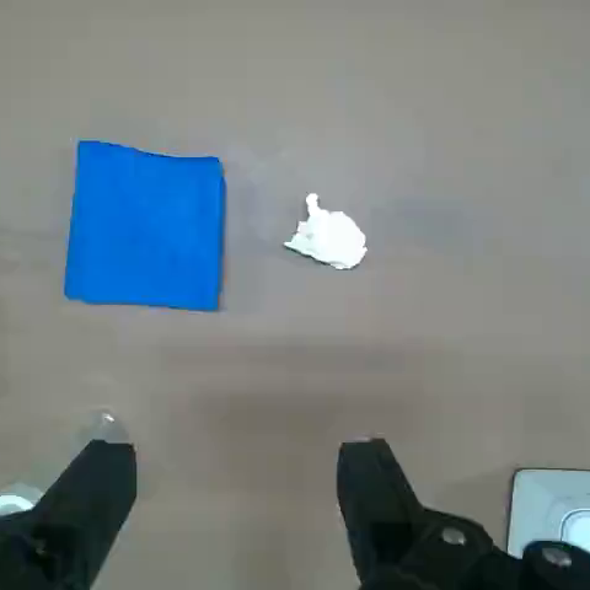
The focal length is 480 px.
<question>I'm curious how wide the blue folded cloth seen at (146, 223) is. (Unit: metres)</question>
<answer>0.182 m</answer>
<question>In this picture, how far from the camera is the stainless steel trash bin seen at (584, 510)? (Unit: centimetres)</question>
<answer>50.4 cm</answer>
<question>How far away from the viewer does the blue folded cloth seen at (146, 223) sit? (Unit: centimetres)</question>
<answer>56.3 cm</answer>
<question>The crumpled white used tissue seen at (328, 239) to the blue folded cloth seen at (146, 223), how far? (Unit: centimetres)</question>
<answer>21.7 cm</answer>
